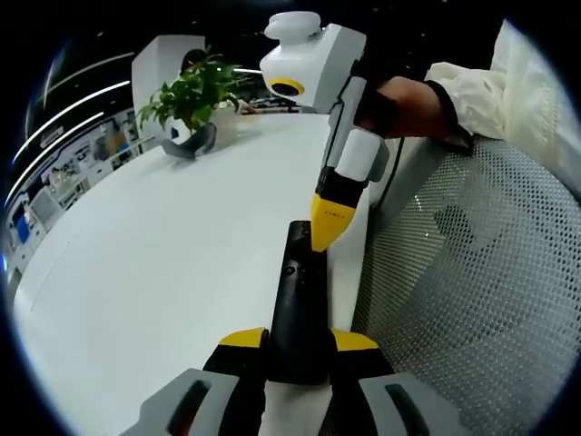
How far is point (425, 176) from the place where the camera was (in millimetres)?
156

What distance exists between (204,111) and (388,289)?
0.603 m

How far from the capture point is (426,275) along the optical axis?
0.385 feet

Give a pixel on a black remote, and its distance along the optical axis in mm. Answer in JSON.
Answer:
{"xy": [298, 300], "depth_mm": 117}

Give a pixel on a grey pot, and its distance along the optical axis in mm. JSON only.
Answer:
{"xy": [201, 141], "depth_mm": 471}

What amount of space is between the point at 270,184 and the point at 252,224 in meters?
0.103

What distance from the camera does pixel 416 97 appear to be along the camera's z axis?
0.104 meters

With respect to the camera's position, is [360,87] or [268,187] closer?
[360,87]

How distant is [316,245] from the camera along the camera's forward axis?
14.5cm

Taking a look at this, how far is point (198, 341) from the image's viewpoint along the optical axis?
0.114 meters

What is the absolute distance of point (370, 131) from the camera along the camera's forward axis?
9.7 cm

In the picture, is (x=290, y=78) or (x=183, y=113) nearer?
(x=290, y=78)

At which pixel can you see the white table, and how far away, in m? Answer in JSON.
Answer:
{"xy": [162, 263], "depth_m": 0.172}

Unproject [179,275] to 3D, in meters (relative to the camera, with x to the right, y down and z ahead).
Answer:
(-0.121, 0.043, 0.162)

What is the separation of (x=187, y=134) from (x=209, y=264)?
536 millimetres

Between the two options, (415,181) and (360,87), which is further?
(415,181)

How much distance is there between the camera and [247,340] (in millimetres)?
85

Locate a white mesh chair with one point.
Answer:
(472,272)

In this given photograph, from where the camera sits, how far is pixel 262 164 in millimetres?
369

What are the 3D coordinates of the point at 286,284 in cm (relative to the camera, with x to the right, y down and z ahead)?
(-1.0, 3.6, 13.0)

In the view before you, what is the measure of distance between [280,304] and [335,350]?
0.050 metres
